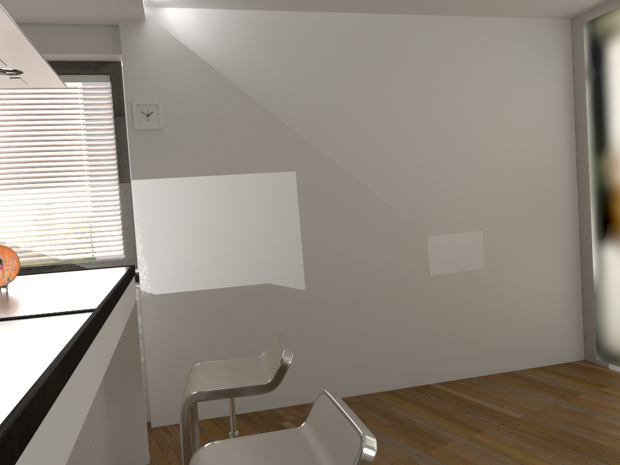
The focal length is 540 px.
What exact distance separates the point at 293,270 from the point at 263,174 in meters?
0.70

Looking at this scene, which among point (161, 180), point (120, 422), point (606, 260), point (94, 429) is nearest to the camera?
point (94, 429)

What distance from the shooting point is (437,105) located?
13.1 feet

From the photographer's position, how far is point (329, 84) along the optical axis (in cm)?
380

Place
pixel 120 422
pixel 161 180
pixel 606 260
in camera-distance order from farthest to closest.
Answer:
pixel 606 260, pixel 161 180, pixel 120 422

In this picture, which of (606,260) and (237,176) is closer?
(237,176)

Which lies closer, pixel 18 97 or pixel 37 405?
pixel 37 405

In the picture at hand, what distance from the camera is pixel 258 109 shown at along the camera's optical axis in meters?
3.68

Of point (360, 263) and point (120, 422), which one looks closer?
point (120, 422)

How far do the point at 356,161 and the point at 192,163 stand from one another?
3.79 ft

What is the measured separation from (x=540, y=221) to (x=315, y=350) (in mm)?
2065

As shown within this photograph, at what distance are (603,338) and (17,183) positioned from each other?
4.42 m

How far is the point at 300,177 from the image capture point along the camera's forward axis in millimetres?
3762

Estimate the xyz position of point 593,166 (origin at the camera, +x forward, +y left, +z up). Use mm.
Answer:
(4127, -2180, 510)

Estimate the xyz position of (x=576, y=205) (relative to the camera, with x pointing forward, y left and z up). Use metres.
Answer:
(4.34, -2.16, 0.22)

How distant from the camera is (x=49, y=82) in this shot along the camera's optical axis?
226 centimetres

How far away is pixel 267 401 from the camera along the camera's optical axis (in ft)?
12.3

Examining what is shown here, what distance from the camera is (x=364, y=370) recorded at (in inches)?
155

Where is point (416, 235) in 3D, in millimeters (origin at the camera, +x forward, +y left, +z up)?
(3996, -791, -20)

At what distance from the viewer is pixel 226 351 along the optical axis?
3671 millimetres

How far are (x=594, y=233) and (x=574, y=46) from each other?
4.87ft

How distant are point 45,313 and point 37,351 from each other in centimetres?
48

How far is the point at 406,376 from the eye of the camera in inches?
158
